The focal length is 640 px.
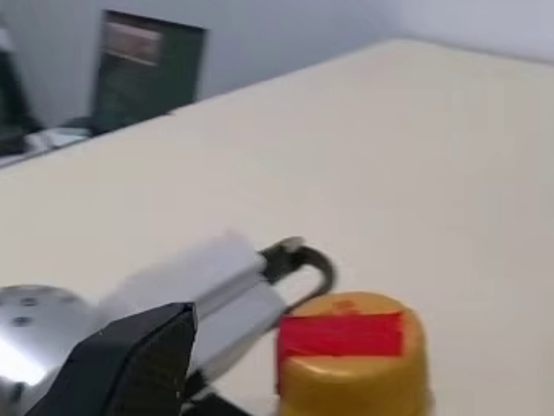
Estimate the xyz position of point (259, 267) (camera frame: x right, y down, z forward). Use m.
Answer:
(-0.005, 0.017, 0.183)

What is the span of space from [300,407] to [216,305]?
0.195 feet

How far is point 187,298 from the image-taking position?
0.162 metres

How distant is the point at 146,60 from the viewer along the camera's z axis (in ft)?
3.575

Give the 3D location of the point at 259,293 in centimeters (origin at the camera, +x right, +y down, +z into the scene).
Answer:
(-0.5, 2.4, 17.7)

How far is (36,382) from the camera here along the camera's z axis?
0.206m

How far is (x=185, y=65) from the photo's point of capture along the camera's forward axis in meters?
1.003

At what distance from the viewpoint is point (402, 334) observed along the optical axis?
111mm

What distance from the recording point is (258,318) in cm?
17.3

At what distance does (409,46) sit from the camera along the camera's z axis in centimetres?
89.3

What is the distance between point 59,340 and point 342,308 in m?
0.132

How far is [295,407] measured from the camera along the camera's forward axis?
0.115 meters

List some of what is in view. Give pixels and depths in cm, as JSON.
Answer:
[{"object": "cap", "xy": [352, 366], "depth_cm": 10.8}]
